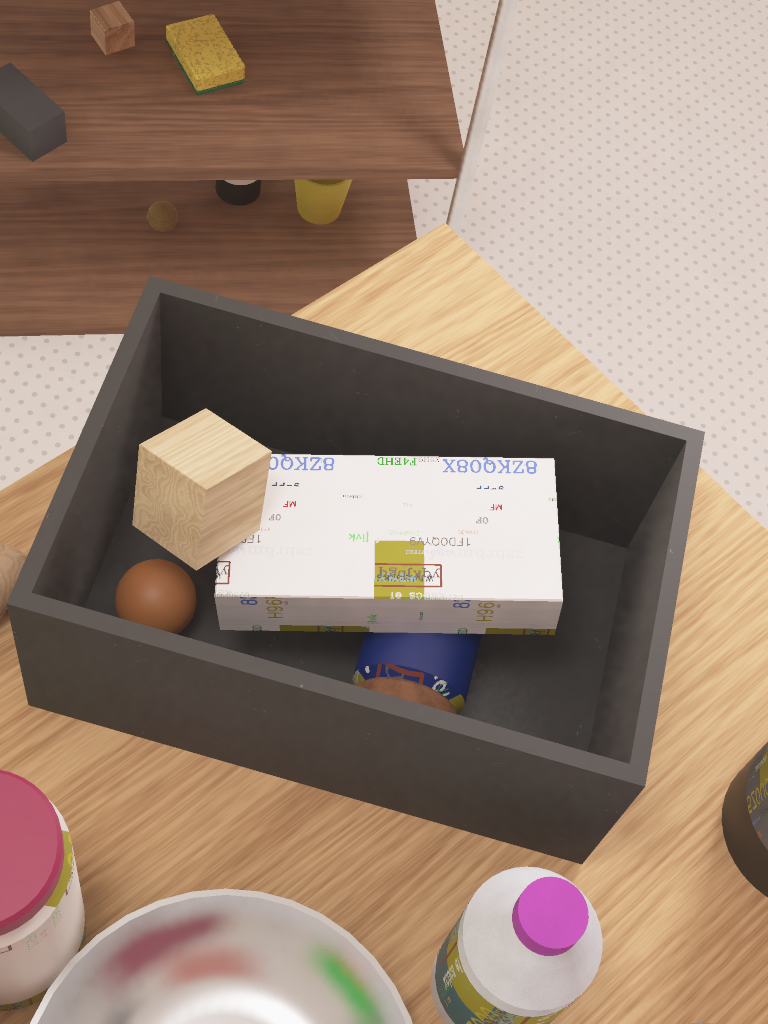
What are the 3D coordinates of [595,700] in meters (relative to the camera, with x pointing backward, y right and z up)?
(-0.815, 0.116, -0.103)

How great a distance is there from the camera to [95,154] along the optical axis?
1628 millimetres

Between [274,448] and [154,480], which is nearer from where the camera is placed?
[154,480]

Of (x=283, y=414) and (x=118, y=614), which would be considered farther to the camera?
(x=283, y=414)

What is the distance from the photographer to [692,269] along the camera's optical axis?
2.04 metres

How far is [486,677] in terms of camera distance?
81.4cm

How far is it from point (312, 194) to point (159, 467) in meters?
1.29

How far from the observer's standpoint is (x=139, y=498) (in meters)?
0.71

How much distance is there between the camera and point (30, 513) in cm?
83.3

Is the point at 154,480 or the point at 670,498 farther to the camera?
the point at 670,498

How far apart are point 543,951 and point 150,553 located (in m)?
0.33

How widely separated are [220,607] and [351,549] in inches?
2.78

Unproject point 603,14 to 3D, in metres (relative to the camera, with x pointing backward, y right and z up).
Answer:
(-2.279, 0.337, 0.763)

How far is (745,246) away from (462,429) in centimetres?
139.1

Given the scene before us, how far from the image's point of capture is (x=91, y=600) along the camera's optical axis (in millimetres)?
808

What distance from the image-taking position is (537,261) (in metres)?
2.02

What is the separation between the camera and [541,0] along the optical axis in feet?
7.47
